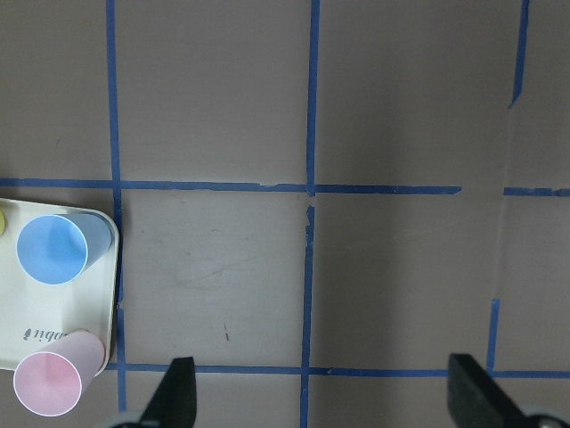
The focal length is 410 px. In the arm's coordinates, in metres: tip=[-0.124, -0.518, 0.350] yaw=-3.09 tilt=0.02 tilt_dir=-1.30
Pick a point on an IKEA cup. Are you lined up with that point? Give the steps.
IKEA cup: at (58, 245)
Where the gripper would land: (301, 235)
Gap right in the image ≈ -0.289 m
Gap up in the image ≈ -0.001 m
Image right, in the arm's axes = (cos(yaw), sin(yaw)) = (cos(-3.09), sin(-3.09)) = (-0.999, -0.052)
Image up, in the arm's axes = (-sin(yaw), cos(yaw)) = (0.052, -0.999)
Move = gap right × image right + gap up × image up = -0.289 × (-0.999, -0.052) + (-0.001) × (0.052, -0.999) = (0.289, 0.016) m
New position = tip + move = (-0.124, -0.518) + (0.289, 0.016) = (0.165, -0.502) m
Distance to move = √(0.289² + 0.016²) = 0.289 m
Lined up (within 0.02 m)? 0.289 ≥ 0.02, so no
